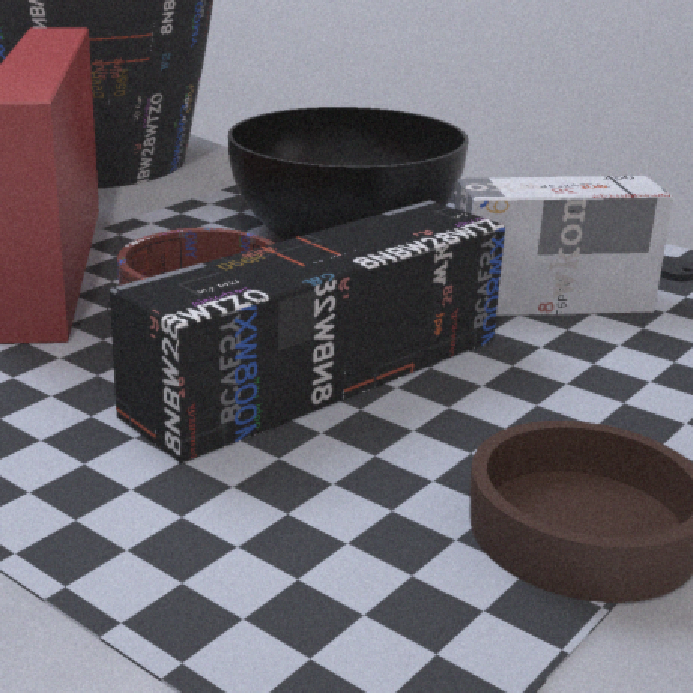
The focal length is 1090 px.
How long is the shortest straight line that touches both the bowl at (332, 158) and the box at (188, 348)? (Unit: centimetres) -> 4.3
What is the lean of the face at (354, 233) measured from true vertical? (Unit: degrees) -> 90
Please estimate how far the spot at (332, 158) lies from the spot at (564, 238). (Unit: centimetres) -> 16.5
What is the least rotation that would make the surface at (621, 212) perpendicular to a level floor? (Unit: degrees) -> 0
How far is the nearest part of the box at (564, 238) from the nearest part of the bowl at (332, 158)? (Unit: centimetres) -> 2.9
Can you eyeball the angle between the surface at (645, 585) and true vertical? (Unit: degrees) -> 6
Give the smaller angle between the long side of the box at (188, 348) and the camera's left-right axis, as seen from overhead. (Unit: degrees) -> 43
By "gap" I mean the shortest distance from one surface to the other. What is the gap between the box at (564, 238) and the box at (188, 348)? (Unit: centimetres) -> 0.8
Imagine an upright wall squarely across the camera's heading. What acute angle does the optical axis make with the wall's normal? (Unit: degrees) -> 25
